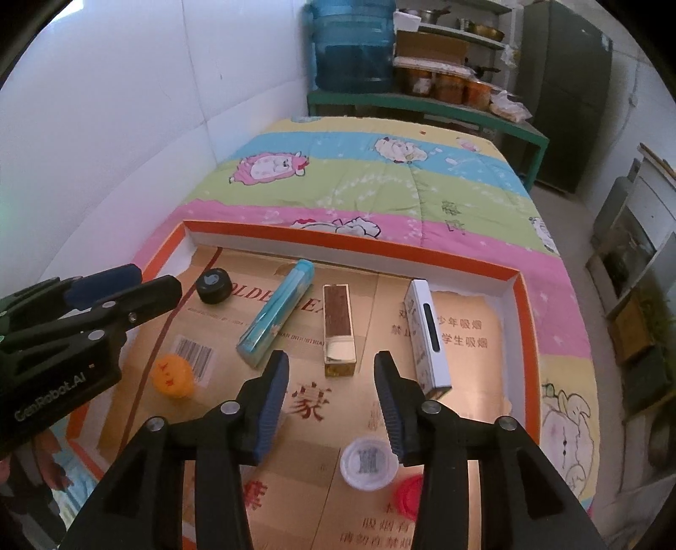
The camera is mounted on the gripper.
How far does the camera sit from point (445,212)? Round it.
Roughly 26 centimeters

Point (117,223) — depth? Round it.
Roughly 22 centimeters

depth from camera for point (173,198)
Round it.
Roughly 30 centimeters

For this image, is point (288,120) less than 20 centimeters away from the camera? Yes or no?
No

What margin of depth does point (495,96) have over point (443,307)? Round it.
Roughly 37 centimeters

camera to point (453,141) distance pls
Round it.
Roughly 40 centimeters

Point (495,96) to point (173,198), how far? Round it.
Roughly 93 centimeters

